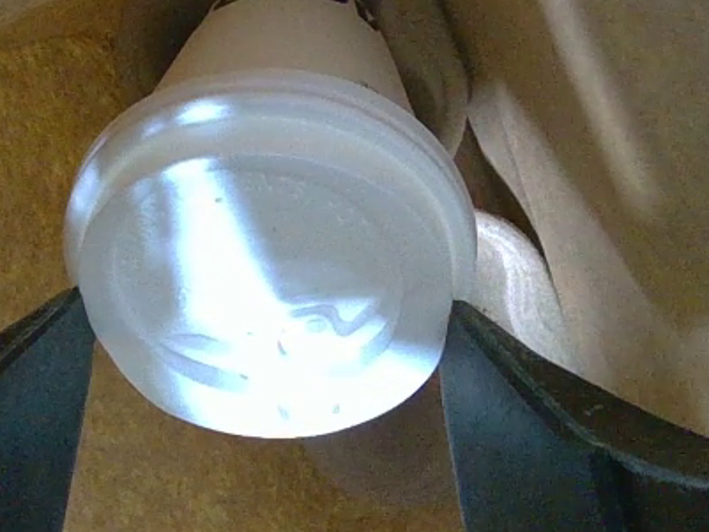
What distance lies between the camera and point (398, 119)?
12.9cm

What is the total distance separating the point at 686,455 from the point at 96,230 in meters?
0.104

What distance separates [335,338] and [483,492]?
0.043 metres

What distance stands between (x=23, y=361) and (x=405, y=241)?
6.9 centimetres

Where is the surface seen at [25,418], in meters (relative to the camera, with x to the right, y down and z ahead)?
(-0.050, 0.023, 0.102)

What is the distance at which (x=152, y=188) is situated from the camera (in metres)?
0.123

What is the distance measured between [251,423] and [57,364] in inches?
2.03

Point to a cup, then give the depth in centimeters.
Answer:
(269, 276), 13.5 centimeters

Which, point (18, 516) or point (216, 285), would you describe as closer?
point (18, 516)

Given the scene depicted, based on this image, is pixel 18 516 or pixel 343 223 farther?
pixel 343 223

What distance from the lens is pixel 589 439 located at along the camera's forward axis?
0.079 meters

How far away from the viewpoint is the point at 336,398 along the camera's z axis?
15.2 cm

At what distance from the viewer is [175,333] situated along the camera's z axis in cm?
14.2

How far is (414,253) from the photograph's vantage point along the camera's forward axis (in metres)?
0.134

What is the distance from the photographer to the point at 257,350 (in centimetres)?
14.5

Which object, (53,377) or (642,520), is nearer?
(642,520)

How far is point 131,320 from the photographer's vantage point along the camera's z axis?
5.48 inches

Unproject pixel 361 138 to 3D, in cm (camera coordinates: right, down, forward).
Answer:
(0.1, -2.3, 12.3)
